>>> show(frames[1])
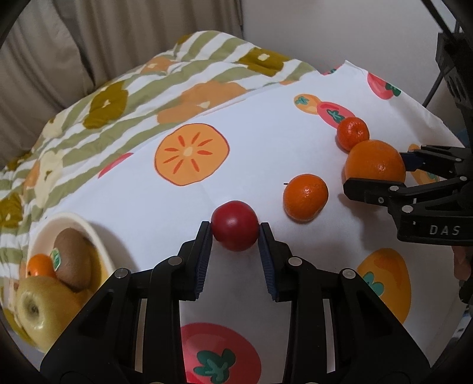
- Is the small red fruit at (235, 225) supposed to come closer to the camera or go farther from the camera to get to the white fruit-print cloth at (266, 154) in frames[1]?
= farther
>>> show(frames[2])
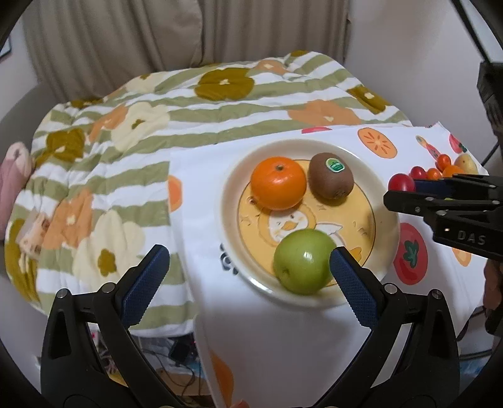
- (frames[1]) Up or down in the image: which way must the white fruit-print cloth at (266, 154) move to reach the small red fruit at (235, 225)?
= down
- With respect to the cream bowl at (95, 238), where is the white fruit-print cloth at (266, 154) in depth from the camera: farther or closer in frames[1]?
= farther
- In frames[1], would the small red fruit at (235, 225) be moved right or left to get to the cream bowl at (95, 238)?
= left
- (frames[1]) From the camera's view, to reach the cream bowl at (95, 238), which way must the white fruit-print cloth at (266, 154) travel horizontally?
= left
